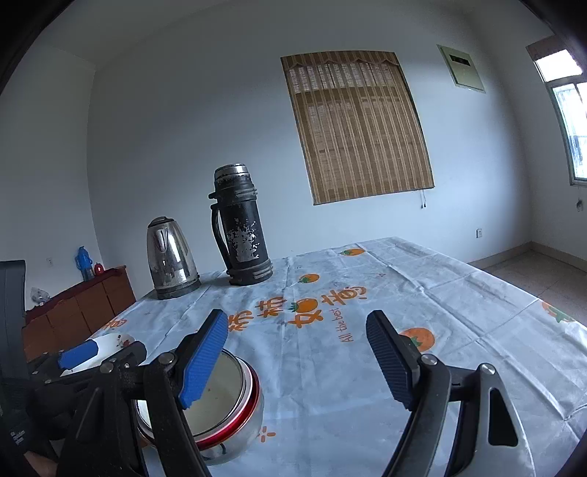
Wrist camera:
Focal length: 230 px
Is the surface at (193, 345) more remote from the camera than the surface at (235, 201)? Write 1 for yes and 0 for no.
0

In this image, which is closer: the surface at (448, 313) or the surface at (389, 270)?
surface at (448, 313)

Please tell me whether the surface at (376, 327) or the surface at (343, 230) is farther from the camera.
surface at (343, 230)

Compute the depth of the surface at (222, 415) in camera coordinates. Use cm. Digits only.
12

